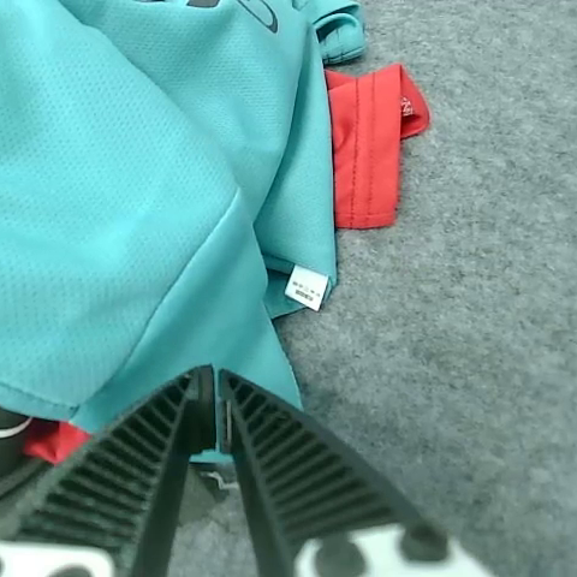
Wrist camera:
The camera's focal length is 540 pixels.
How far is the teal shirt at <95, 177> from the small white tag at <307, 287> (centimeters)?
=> Approximately 9.2 centimeters
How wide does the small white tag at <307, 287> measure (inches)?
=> Approximately 0.5 inches
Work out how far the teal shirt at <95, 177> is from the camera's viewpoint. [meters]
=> Approximately 0.124 meters
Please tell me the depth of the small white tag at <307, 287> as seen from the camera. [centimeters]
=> Approximately 19.2 centimeters
